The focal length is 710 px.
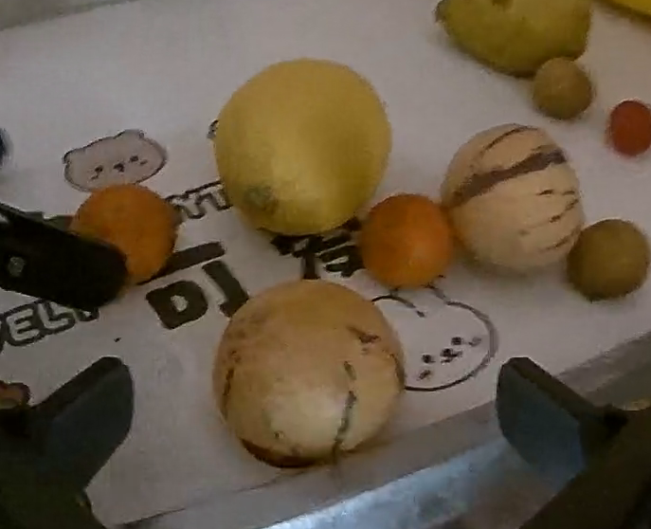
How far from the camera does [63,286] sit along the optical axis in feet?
0.51

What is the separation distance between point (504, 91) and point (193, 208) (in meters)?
0.16

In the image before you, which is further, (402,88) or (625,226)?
(402,88)

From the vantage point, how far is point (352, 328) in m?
0.17

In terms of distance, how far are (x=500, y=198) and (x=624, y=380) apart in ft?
0.21

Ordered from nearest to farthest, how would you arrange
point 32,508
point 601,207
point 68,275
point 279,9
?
point 32,508 → point 68,275 → point 601,207 → point 279,9

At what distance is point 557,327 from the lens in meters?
0.22

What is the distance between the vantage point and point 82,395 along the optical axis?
0.10 metres

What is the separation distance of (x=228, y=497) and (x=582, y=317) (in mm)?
127

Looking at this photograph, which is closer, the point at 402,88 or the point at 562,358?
the point at 562,358

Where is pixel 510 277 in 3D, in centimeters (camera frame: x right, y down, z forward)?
(6.1, 0.5, 23.1)

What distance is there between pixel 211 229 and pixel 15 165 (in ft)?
0.28

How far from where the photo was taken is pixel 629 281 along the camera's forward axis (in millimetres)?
217

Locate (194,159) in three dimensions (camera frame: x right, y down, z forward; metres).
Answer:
(-0.049, -0.039, 0.260)

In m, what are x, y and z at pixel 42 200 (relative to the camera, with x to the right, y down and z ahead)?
(-0.100, -0.021, 0.236)

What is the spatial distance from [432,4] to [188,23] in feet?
0.45

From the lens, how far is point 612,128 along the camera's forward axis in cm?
28.5

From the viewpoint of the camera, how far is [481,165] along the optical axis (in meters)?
0.21

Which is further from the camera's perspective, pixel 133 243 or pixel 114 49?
pixel 114 49

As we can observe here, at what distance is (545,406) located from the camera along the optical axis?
0.11m

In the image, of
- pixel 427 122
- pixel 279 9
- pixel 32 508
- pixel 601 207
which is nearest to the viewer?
pixel 32 508

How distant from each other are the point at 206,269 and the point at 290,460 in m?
0.08

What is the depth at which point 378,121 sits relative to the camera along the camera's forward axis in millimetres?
218
